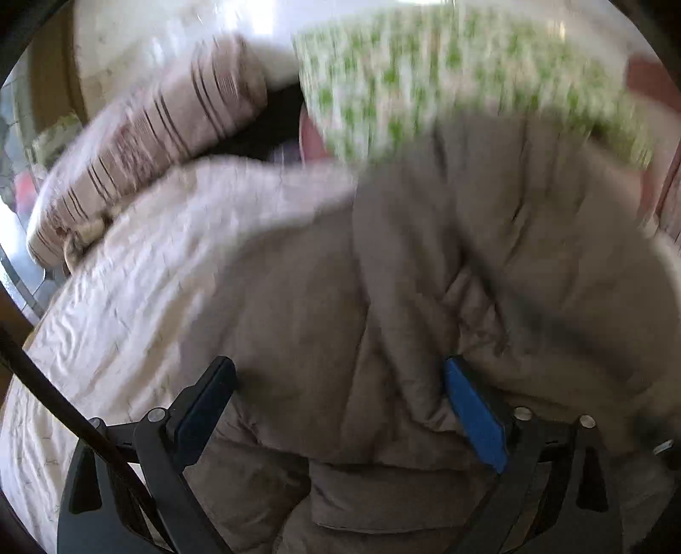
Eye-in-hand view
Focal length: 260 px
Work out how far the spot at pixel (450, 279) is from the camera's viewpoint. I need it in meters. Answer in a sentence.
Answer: From the viewpoint of this photo, the spot at pixel (450, 279) is 0.116 meters away.
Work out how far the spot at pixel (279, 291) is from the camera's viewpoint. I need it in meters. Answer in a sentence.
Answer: From the viewpoint of this photo, the spot at pixel (279, 291) is 0.147 meters away.
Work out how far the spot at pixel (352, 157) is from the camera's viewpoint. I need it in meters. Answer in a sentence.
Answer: From the viewpoint of this photo, the spot at pixel (352, 157) is 0.327 meters away.
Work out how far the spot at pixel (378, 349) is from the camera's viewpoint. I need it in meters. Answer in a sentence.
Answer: From the viewpoint of this photo, the spot at pixel (378, 349) is 0.108 meters away.
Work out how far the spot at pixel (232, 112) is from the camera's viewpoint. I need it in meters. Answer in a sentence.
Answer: From the viewpoint of this photo, the spot at pixel (232, 112) is 0.362 meters away.
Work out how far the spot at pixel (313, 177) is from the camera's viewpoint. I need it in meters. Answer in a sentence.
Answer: From the viewpoint of this photo, the spot at pixel (313, 177) is 0.364 meters away.
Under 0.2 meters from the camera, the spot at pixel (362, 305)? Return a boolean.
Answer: True
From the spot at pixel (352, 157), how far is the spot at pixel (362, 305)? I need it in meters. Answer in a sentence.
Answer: A straight line from the spot at pixel (352, 157) to the spot at pixel (362, 305) would be 0.272 meters long.
